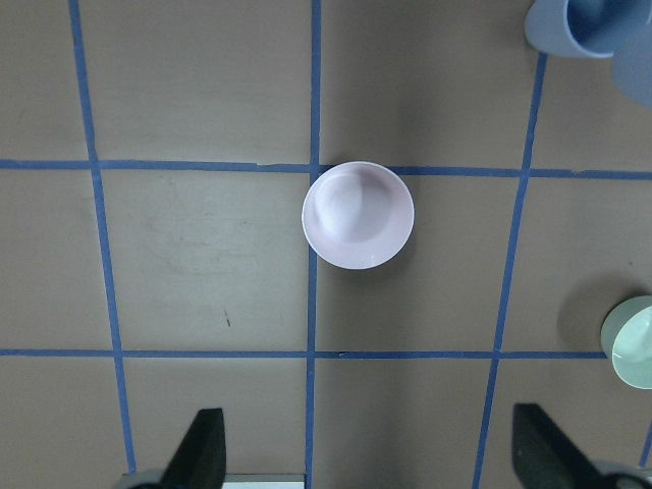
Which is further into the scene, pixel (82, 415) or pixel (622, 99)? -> pixel (82, 415)
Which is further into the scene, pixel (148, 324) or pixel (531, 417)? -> pixel (148, 324)
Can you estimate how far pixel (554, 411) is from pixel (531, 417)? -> 23.5 in
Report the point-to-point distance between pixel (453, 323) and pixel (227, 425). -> 12.9 in
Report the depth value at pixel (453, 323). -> 23.6 in
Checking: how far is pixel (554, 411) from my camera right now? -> 25.4 in
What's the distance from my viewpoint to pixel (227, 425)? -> 24.9 in
